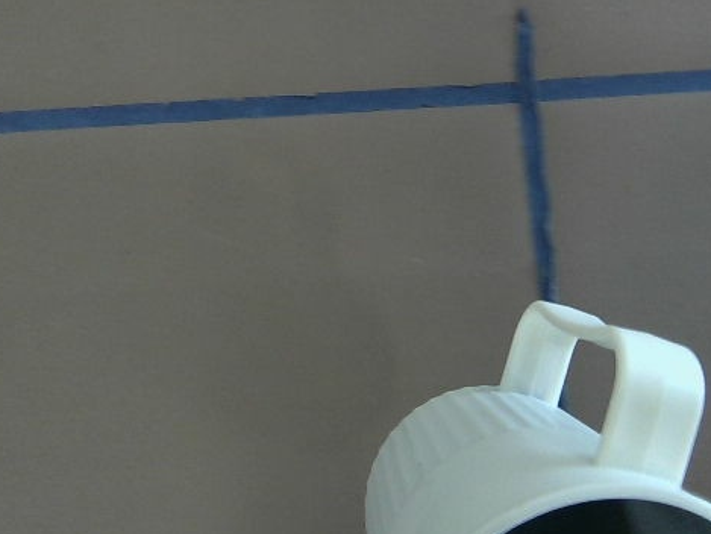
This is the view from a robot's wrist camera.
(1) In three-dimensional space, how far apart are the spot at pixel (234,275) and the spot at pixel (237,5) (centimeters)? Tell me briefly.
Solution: From the spot at pixel (234,275) to the spot at pixel (237,5) it is 12.5 cm.
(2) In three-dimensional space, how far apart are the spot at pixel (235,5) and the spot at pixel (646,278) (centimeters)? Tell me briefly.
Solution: From the spot at pixel (235,5) to the spot at pixel (646,278) it is 22.6 cm.
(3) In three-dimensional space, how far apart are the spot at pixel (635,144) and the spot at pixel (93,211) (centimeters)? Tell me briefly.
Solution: From the spot at pixel (635,144) to the spot at pixel (93,211) it is 25.0 cm.
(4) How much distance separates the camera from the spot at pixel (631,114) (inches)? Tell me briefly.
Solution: The spot at pixel (631,114) sits 12.8 in from the camera.
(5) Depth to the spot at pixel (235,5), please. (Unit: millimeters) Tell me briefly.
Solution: Measured from the camera, the spot at pixel (235,5) is 327 mm away.
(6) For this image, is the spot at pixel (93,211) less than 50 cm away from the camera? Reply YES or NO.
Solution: YES.
